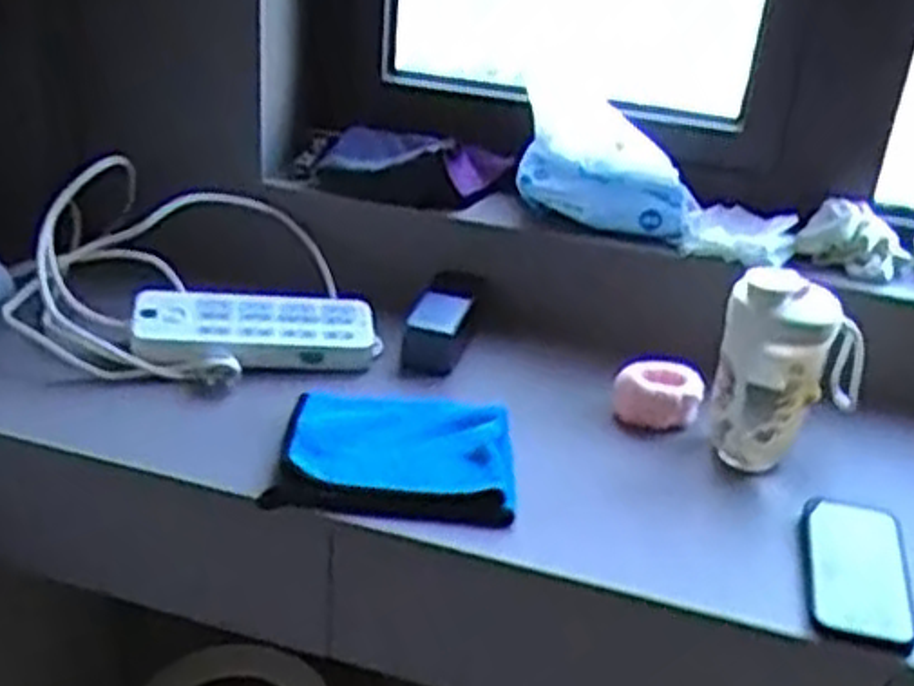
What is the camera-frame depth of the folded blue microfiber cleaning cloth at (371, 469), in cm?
92.7
